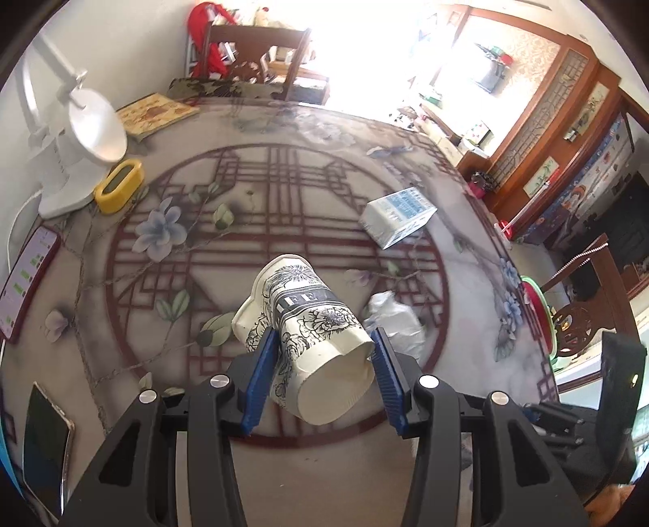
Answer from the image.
1. Work out how far the blue-and-white tissue pack at x=400, y=211 is from the round patterned table at x=284, y=466. Measure in inches.
approx 12.3 inches
2. How far off is the spot at x=180, y=309 from whoever took this picture in inches?
The camera is 8.1 inches from the spot at x=180, y=309.
3. Is the round patterned table at x=284, y=466 nearer the camera than the yellow case at x=120, y=185 is? (yes/no)
Yes
4. What's the straight distance from the book at x=156, y=112 over to the flower-printed paper cup at x=308, y=308 in inches?
Around 22.9 inches.
5. is the book at x=156, y=112 closer than 8 inches to the camera
(yes/no)
No
6. Which is farther out, the crumpled white paper at x=396, y=320 or the flower-printed paper cup at x=308, y=308?
It's the crumpled white paper.
